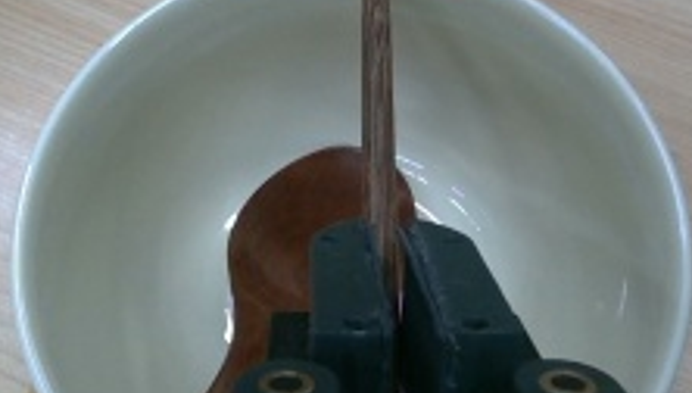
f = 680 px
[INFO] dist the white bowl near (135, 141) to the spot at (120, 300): 3.4 centimetres.
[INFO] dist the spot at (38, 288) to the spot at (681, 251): 11.2 centimetres.
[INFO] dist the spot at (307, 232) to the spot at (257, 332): 4.5 centimetres.
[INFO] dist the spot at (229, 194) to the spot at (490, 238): 6.8 centimetres.
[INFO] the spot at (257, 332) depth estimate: 11.2 centimetres.
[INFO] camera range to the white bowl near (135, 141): 14.5 centimetres.
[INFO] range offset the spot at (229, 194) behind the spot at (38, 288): 5.9 centimetres.
